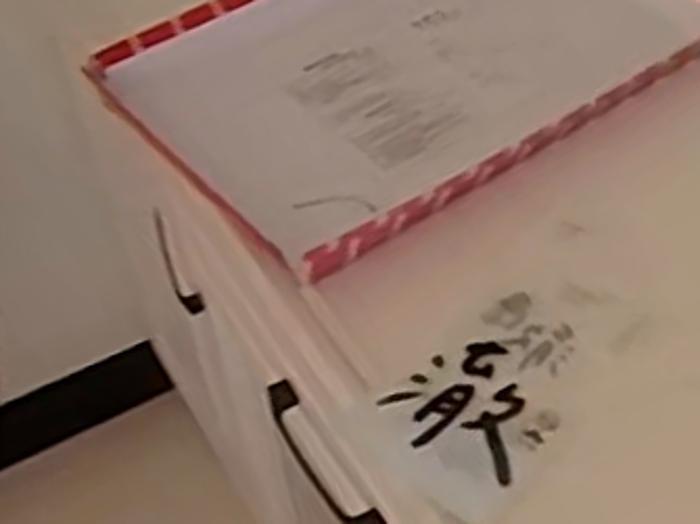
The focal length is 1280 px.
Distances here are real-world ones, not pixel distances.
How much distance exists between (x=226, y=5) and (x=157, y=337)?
25.02 inches

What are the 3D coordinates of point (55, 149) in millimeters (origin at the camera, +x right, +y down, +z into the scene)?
(-273, -107, 1243)

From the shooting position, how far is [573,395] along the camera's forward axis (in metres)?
0.621

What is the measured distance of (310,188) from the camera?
2.456ft

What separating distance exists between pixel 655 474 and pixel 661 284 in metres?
0.116

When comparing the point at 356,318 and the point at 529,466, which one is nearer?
the point at 529,466

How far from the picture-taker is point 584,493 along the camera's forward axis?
1.916 feet

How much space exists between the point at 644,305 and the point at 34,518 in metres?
1.021

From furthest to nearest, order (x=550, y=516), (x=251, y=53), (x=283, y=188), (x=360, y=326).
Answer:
(x=251, y=53)
(x=283, y=188)
(x=360, y=326)
(x=550, y=516)

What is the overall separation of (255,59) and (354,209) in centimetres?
16.7

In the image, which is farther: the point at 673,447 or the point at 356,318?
the point at 356,318

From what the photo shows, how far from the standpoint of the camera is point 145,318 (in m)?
1.378

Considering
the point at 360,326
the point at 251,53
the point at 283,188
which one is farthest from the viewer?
the point at 251,53

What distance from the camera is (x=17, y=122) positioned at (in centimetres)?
122.7

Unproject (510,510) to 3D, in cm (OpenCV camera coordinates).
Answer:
(7.3, 11.2, 58.5)

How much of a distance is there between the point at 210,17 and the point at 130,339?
0.635m

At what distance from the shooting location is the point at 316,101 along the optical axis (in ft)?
2.619

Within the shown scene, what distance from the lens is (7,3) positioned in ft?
3.692

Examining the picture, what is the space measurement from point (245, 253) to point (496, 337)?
0.147 m

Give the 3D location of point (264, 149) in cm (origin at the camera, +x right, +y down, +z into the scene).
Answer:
(-5.1, -6.8, 78.4)

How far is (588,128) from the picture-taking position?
75.3cm

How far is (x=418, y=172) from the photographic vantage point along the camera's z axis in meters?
0.739

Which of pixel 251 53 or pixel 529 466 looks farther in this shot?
pixel 251 53
